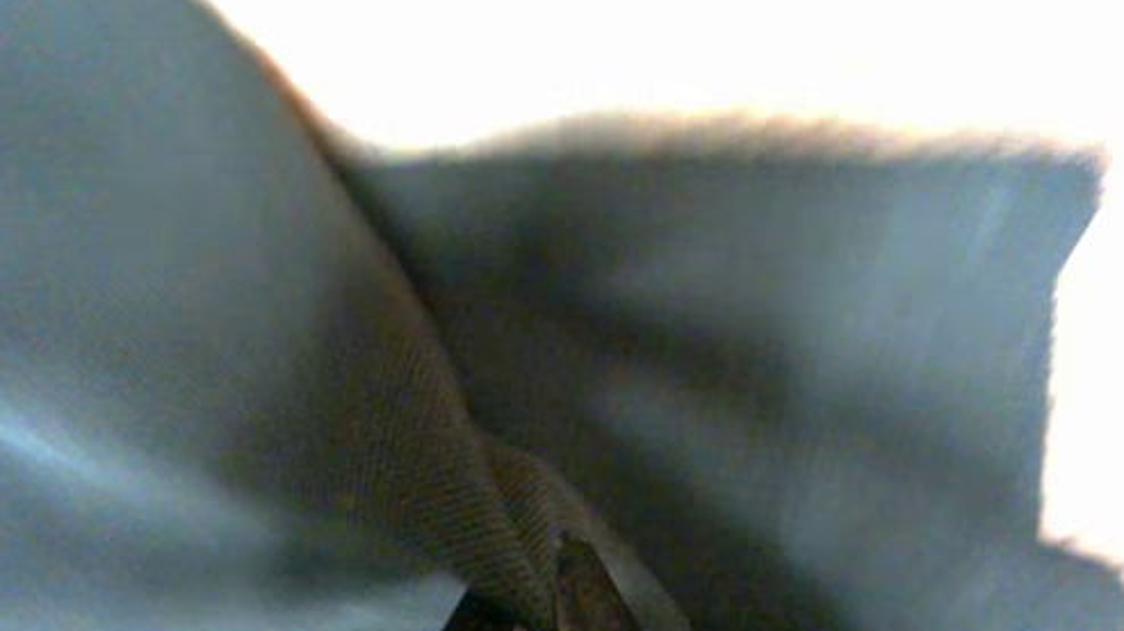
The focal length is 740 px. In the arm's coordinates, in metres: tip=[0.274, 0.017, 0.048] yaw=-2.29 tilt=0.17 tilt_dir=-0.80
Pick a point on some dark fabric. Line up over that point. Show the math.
Dark fabric: at (732, 333)
Where the gripper would land: (537, 404)
Gap right in the picture ≈ 0.033 m
Gap up in the picture ≈ 0.022 m
Picture right, in the arm's axes = (cos(yaw), sin(yaw)) = (cos(-2.29), sin(-2.29)) = (-0.659, -0.752)
Picture up, in the arm's axes = (-sin(yaw), cos(yaw)) = (0.752, -0.659)
Move = gap right × picture right + gap up × picture up = 0.033 × (-0.659, -0.752) + 0.022 × (0.752, -0.659) = (-0.005, -0.039) m
Goal = tip + move = (0.274, 0.017) + (-0.005, -0.039) = (0.269, -0.022) m
Length of the move = √((-0.005)² + (-0.039)²) = 0.039 m
Lined up before the move (within 0.02 m)? 0.039 ≥ 0.02, so no
